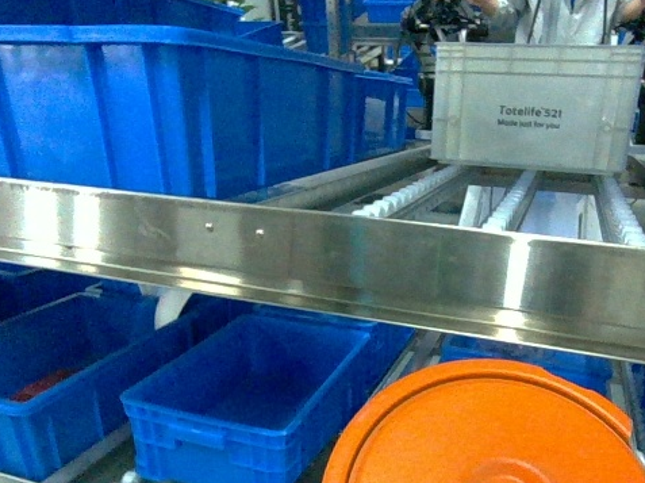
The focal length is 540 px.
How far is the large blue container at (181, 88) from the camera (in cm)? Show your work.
Real size ≈ 15.8 cm
Edge pixels: (174, 194), (186, 30)
Size in pixels = sqrt((186 - 174)^2 + (194 - 30)^2) = 164 px
Depth = focal length * real size / size in pixels = 540 * 15.8 / 164 = 52.0 cm
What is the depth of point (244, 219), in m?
0.533
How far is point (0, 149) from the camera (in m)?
0.601
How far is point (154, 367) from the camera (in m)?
1.202
